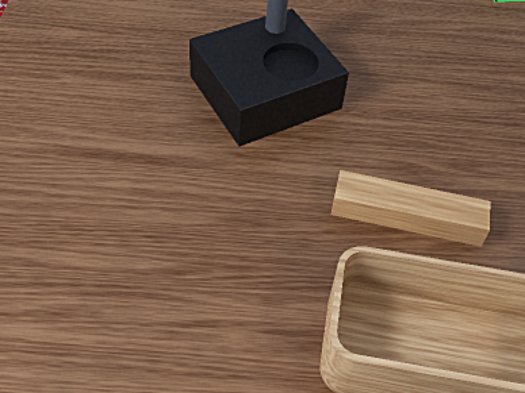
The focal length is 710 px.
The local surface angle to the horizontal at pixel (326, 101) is 90°.
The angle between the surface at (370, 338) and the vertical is 90°.
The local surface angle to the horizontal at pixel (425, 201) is 0°.
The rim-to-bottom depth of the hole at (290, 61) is 0.2 inches.
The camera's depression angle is 52°.
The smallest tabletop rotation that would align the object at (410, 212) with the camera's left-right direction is 13°.
